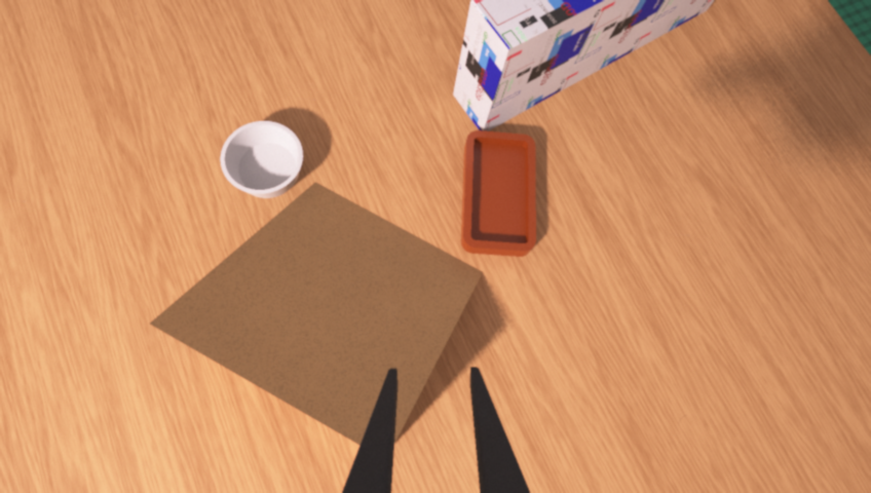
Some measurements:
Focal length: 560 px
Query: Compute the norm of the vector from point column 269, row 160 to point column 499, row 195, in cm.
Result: ~16.4 cm
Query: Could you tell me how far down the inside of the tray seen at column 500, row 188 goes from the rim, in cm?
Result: ~0.8 cm
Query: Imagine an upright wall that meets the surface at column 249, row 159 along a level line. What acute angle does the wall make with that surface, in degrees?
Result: ~89 degrees
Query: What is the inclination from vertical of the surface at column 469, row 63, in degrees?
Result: ~0 degrees
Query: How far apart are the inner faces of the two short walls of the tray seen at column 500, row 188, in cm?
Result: ~7.8 cm
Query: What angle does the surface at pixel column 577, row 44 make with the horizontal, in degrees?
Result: ~90 degrees
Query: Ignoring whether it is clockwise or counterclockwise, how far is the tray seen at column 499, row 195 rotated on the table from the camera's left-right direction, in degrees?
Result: ~87 degrees
